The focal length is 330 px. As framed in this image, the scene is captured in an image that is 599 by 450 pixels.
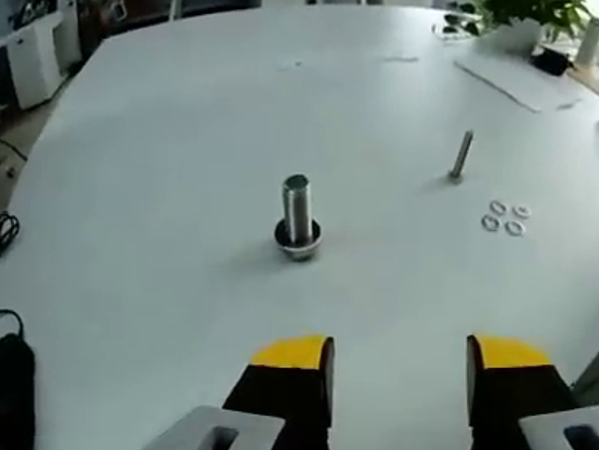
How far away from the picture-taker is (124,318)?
0.741 ft

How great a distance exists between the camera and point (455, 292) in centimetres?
23.1

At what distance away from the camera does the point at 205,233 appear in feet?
0.923

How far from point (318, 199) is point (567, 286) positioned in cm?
24.7

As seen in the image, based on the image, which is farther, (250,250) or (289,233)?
(250,250)

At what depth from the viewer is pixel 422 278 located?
0.243m

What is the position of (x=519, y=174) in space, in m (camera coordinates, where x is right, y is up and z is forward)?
(0.260, 0.058, 0.327)

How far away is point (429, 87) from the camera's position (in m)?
0.488

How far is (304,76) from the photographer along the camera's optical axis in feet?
1.637

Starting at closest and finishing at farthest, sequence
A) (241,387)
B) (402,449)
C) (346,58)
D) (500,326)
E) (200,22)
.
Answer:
1. (241,387)
2. (402,449)
3. (500,326)
4. (346,58)
5. (200,22)

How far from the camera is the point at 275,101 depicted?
0.441m

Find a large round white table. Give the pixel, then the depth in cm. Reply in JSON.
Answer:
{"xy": [190, 110], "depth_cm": 42.9}

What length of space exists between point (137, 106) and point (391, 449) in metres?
0.524

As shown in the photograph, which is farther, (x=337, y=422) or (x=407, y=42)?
(x=407, y=42)

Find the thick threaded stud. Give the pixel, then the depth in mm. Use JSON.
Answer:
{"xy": [297, 213], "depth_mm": 231}

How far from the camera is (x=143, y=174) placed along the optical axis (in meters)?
0.338

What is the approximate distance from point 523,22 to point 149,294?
1005mm

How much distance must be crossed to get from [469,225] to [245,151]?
0.249 metres

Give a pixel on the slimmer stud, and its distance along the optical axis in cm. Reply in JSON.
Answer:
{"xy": [463, 152], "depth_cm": 29.4}

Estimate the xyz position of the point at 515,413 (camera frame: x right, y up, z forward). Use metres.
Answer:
(0.045, -0.045, 0.054)
